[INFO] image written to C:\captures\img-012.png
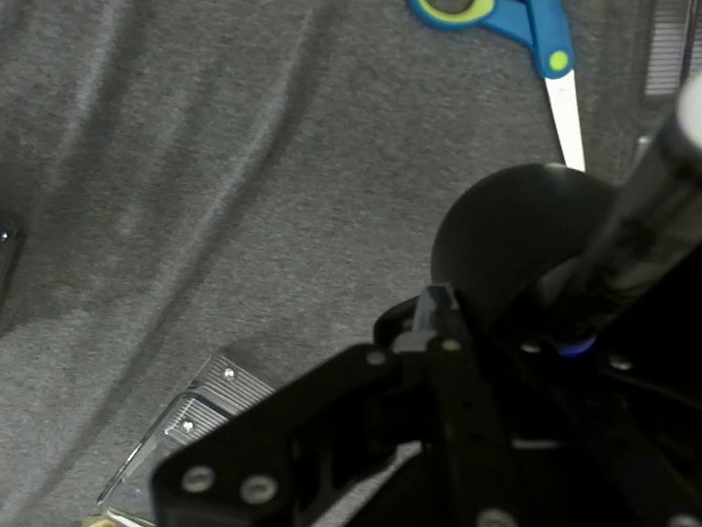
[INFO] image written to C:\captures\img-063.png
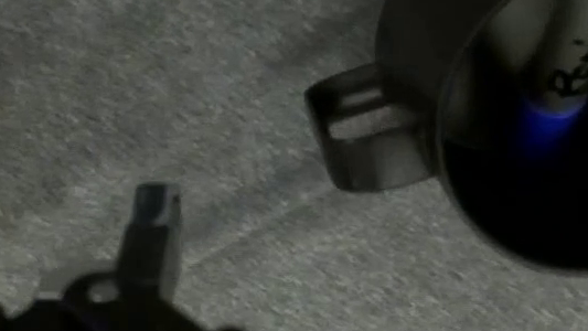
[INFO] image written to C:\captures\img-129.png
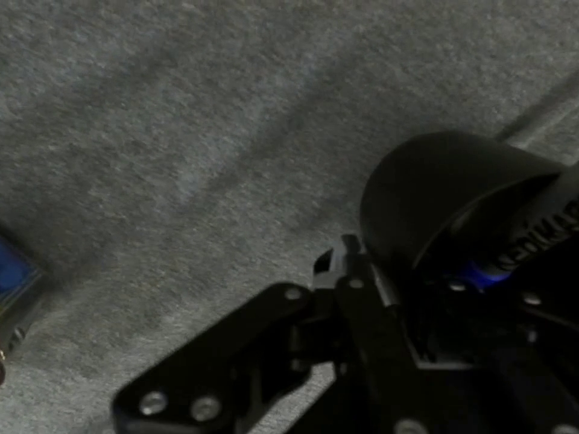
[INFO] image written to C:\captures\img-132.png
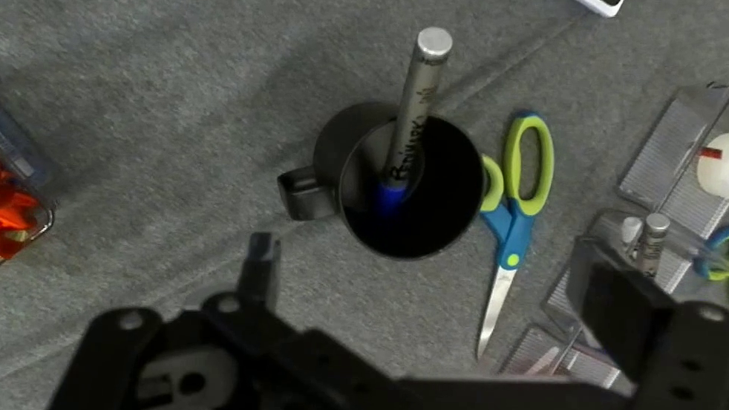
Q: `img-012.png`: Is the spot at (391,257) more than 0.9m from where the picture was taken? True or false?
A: False.
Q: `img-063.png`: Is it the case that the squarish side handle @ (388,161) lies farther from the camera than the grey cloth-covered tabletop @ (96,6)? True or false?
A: False.
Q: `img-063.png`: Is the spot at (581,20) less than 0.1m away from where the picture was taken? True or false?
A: False.
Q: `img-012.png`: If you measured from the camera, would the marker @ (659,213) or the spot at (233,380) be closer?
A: The marker @ (659,213) is closer.
